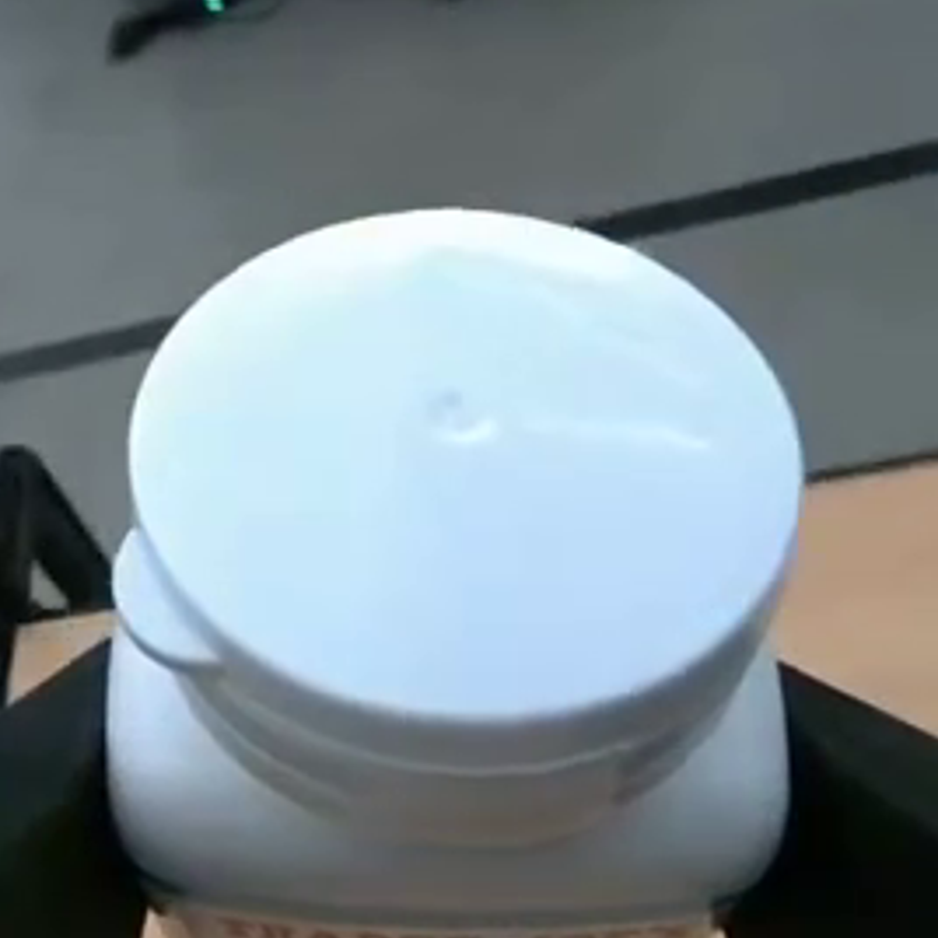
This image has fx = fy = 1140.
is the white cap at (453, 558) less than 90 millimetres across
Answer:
Yes.
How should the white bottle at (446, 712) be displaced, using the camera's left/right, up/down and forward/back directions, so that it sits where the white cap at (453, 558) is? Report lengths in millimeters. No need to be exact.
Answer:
1 millimetre right, then 8 millimetres up, then 3 millimetres forward.
